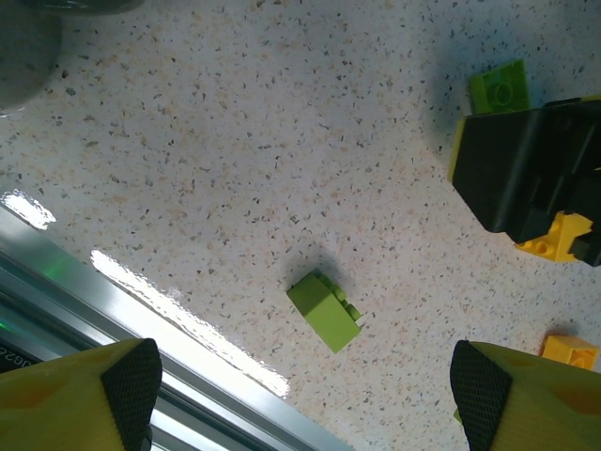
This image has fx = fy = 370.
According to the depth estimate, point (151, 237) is 18.3 centimetres from the camera.
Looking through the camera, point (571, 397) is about 6.7 centimetres away.
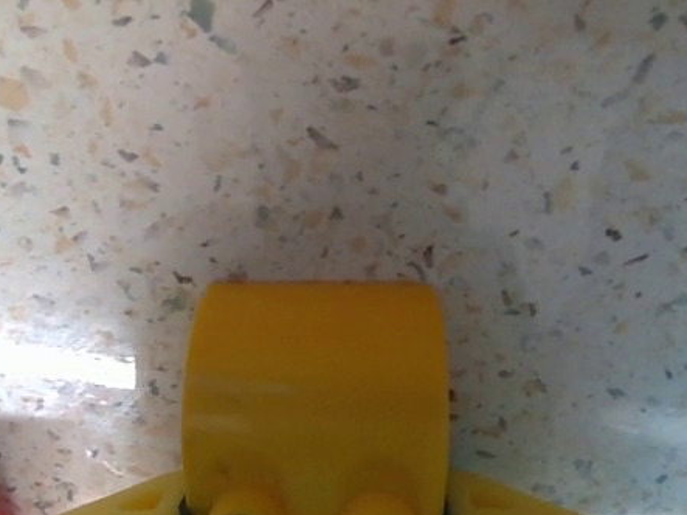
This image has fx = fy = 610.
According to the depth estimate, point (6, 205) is 8.1 centimetres from the camera.
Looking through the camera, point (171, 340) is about 8.7 centimetres away.
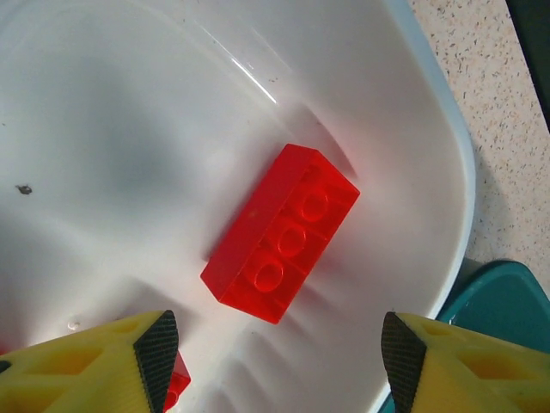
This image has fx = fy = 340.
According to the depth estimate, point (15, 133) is 9.5 centimetres from the camera.
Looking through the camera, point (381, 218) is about 13.3 centimetres away.
